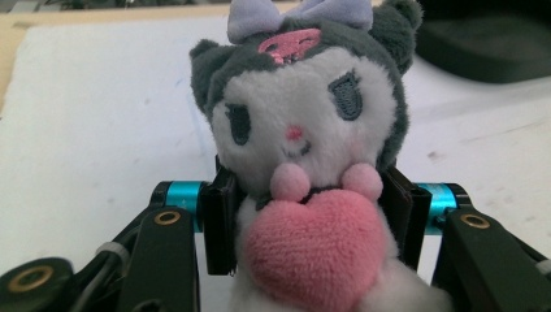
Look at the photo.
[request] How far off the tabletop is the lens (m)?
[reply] 0.159 meters.
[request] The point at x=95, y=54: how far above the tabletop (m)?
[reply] 0.000 meters.
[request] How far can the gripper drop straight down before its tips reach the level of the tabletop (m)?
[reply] 0.067 meters.
